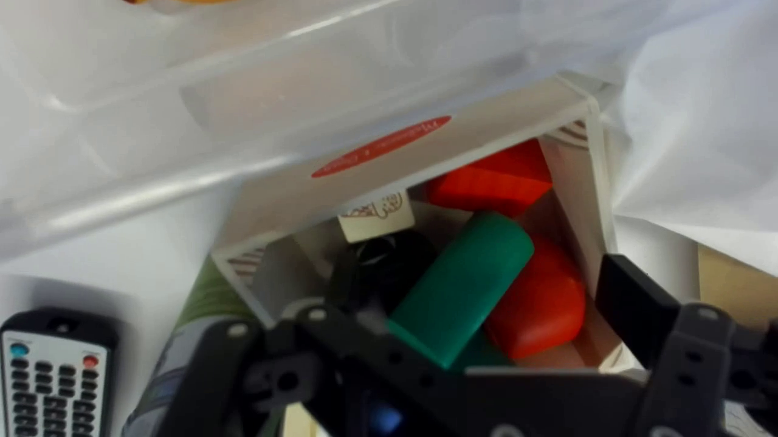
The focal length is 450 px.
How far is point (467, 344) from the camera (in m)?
0.17
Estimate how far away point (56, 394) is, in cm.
23.0
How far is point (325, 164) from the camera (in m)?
0.16
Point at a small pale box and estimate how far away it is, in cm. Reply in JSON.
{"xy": [577, 176], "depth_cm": 15.5}
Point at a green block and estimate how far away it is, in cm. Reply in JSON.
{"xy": [462, 288], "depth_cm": 16.2}
